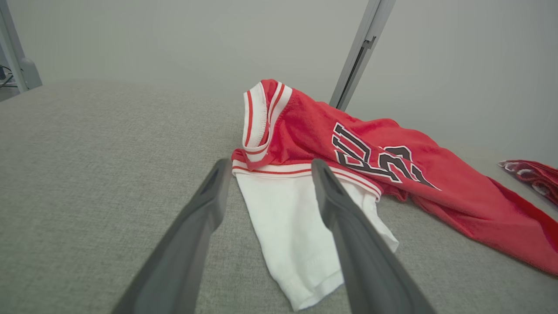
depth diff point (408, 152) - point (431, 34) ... -29.2cm.
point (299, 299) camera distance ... 14.3cm.
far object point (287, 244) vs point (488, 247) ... Point (488, 247).
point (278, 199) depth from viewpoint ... 20.2cm.
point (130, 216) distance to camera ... 16.6cm.
